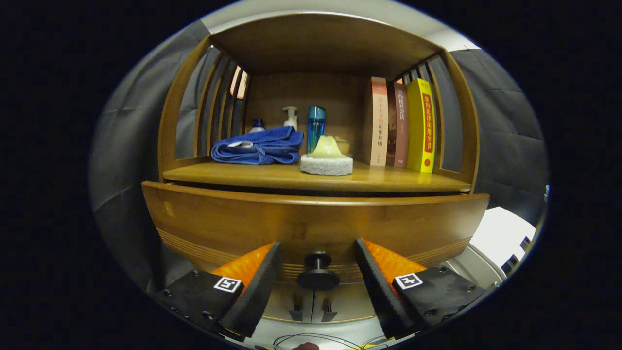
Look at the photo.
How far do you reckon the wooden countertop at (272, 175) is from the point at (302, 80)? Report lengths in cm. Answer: About 50.2 centimeters
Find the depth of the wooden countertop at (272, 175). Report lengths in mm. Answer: About 196 millimeters
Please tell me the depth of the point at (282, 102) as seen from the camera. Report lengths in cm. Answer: About 49.5 centimeters
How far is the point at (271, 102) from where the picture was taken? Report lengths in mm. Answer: About 494 millimeters
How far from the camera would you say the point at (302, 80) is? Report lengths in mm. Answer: About 473 millimeters
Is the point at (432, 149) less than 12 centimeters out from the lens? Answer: No
